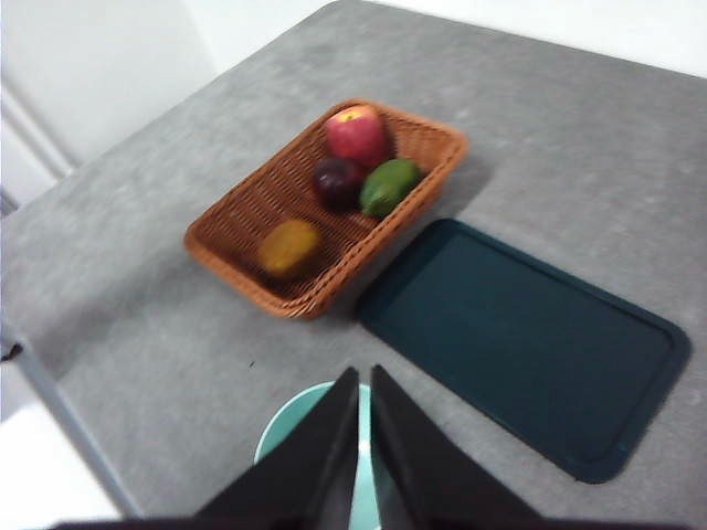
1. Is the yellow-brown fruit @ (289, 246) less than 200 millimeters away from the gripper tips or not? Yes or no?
no
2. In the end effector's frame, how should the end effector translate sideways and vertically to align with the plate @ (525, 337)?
right 147 millimeters, then down 154 millimeters
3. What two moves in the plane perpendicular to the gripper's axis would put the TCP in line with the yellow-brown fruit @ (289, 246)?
left 74 millimeters, then down 96 millimeters
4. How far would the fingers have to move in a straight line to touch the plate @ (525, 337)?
361 millimeters
